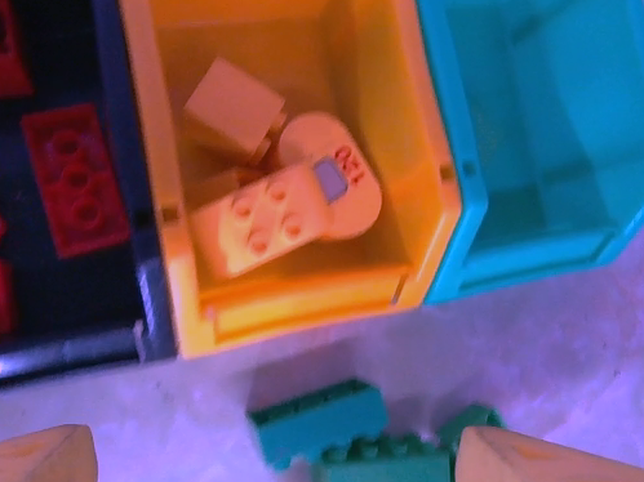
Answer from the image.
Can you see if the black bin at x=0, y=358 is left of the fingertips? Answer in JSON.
{"result": true}
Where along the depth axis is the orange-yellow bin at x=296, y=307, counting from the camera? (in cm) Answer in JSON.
{"result_cm": 23.0}
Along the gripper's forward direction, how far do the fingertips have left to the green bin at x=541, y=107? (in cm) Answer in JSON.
{"result_cm": 23.7}
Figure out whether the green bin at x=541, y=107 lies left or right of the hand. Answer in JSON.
{"result": "right"}
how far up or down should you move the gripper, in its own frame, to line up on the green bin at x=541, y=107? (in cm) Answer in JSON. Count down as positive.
{"down_cm": -0.7}
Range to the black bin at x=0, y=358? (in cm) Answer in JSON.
{"result_cm": 19.9}
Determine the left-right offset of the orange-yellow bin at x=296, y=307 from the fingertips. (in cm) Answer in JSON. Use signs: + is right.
{"right_cm": 0.8}
